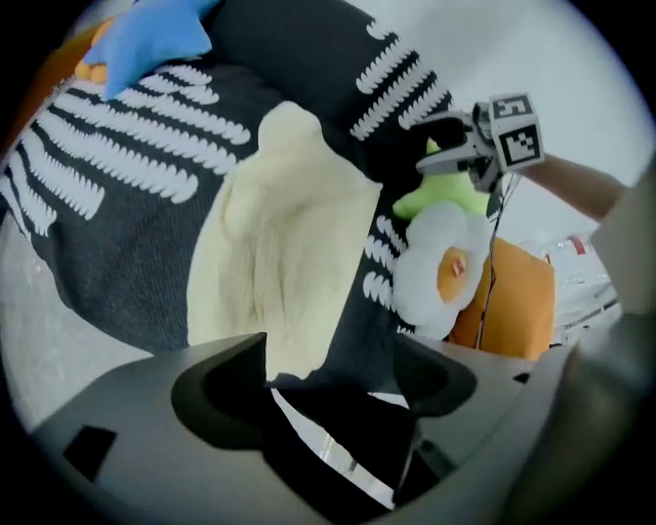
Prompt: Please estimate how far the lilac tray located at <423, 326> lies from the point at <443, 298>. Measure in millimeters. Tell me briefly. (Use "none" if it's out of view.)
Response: none

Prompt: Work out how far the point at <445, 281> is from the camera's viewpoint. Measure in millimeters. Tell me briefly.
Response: 283mm.

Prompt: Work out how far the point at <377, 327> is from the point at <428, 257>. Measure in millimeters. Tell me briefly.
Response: Looks like 171mm.

